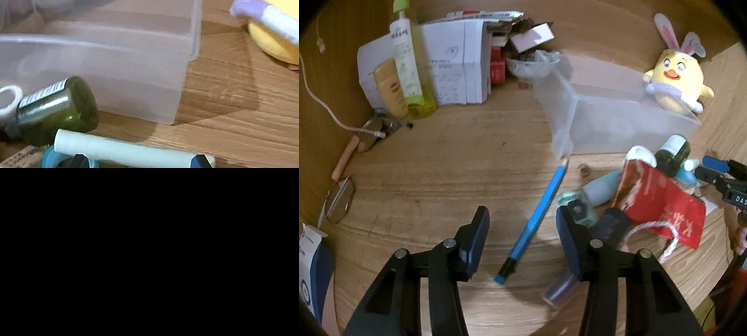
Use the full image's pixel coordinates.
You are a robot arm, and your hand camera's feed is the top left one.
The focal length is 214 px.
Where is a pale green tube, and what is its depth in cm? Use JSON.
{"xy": [129, 150], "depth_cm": 13.1}
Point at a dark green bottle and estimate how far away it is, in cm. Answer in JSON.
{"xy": [56, 109], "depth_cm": 13.3}
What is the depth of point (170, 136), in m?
0.17
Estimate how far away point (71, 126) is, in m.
0.14
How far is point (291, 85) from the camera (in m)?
0.20
